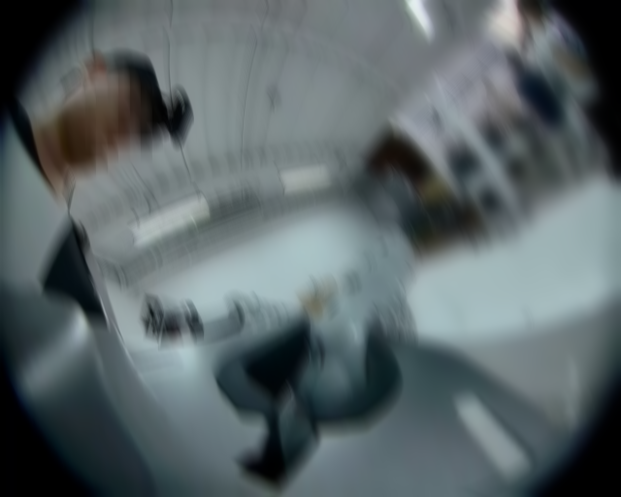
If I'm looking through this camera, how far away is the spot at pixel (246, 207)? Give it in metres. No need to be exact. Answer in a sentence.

Judging by eye, the spot at pixel (246, 207) is 2.6 m from the camera.

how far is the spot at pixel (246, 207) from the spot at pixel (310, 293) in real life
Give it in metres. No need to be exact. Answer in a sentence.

The spot at pixel (310, 293) and the spot at pixel (246, 207) are 2.1 m apart.

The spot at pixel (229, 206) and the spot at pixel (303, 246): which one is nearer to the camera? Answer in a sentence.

Of the two, the spot at pixel (229, 206) and the spot at pixel (303, 246), the one nearest the camera is the spot at pixel (229, 206).

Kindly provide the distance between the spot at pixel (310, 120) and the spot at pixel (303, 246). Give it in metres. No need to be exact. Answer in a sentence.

The 3D distance between the spot at pixel (310, 120) and the spot at pixel (303, 246) comes to 2.6 m.

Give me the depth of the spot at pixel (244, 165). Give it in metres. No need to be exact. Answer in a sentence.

In this image, the depth of the spot at pixel (244, 165) is roughly 1.9 m.

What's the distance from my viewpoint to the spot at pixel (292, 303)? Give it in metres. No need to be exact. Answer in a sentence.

The range from the camera to the spot at pixel (292, 303) is 3.1 m.

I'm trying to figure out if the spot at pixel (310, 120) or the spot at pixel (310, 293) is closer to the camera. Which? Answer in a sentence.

In the comparison between the spot at pixel (310, 120) and the spot at pixel (310, 293), the closer to the camera is the spot at pixel (310, 120).

